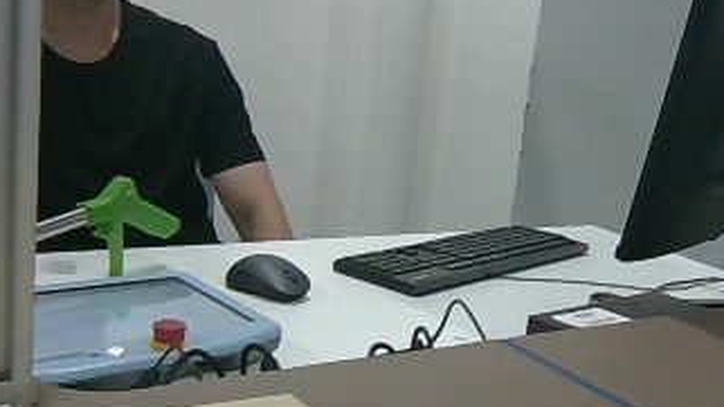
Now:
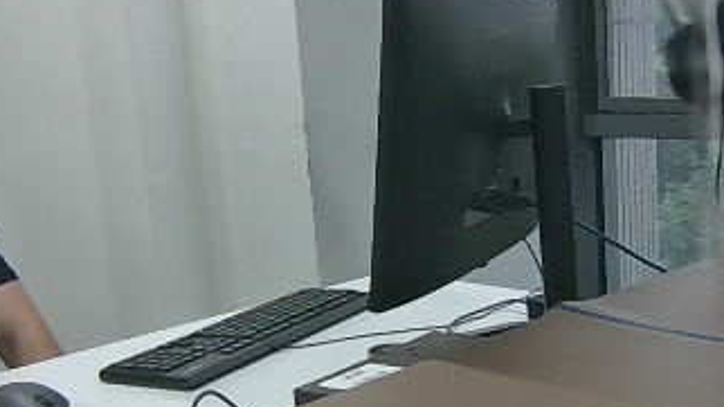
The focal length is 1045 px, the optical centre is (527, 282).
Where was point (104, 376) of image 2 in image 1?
[338, 266]
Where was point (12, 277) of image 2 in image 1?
[260, 158]
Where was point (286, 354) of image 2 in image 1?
[502, 282]
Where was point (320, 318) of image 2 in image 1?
[533, 255]
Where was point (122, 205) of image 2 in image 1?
[341, 110]
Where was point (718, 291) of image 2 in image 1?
out of view
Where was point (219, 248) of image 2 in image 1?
[423, 169]
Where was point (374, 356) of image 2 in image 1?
[598, 302]
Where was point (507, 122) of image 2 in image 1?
out of view
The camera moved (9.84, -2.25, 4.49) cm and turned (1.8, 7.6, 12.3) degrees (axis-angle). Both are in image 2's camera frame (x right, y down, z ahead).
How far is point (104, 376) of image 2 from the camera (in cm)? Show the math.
Match in image 1: (338, 266)
Lens distortion: small
Corrected for the turn = (338, 266) rotated by (-1.8, -7.6, -12.3) degrees = (196, 356)
Disparity in x = 196 - 104 = 92 px
Pixels from centre = 196 - 527 = -331 px
Depth = (focal length * move right - pixels from centre * move ahead) / disparity = (1045 * 9.84 - (-331) * 4.49) / 92 = (10282.8 - (-1486.19)) / 92 = 11768.99 / 92 = 127.9 cm
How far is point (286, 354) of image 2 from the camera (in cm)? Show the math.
Match in image 1: (502, 282)
Lens distortion: small
Corrected for the turn = (502, 282) rotated by (-1.8, -7.6, -12.3) degrees = (367, 335)
Disparity in x = 367 - 286 = 81 px
Pixels from centre = 367 - 527 = -160 px
Depth = (focal length * move right - pixels from centre * move ahead) / disparity = (1045 * 9.84 - (-160) * 4.49) / 81 = (10282.8 - (-718.4)) / 81 = 11001.2 / 81 = 135.8 cm
